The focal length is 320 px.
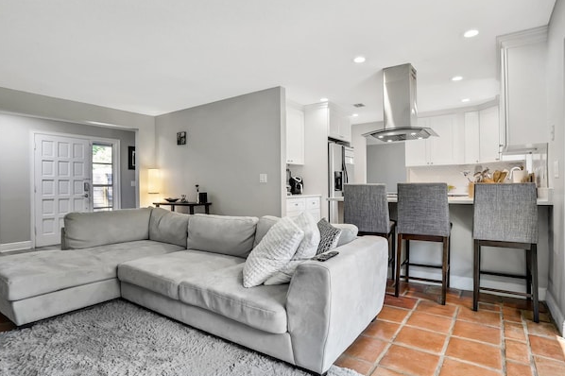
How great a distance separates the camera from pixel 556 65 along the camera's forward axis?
2440mm

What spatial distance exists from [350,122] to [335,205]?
2178 millimetres

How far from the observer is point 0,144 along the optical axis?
16.7 feet

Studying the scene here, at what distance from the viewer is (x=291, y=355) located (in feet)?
5.57

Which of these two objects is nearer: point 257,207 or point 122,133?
point 257,207

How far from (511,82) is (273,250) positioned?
8.85 ft

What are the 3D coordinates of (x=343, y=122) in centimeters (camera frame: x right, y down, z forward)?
(113, -121, 592)

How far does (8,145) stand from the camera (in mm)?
5214

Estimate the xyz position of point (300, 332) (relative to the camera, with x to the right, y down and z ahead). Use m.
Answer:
(0.10, 0.75, 1.65)

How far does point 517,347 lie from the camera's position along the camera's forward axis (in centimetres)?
202

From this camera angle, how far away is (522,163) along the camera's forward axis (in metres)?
5.42

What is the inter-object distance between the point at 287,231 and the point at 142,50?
8.61 feet

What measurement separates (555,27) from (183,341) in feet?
11.7

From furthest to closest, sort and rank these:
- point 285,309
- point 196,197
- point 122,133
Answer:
point 122,133
point 196,197
point 285,309

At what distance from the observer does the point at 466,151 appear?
5.61 metres

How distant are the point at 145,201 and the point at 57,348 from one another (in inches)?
173

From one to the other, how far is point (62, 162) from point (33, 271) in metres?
4.38

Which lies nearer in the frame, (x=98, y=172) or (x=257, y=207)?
(x=257, y=207)

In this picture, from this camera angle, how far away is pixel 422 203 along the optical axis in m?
2.87

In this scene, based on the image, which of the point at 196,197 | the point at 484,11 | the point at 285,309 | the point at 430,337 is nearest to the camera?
the point at 285,309

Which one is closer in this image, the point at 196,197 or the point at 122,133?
the point at 196,197

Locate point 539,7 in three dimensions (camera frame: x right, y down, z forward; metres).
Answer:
(2.04, -1.44, 2.55)

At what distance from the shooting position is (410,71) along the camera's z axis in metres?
3.69
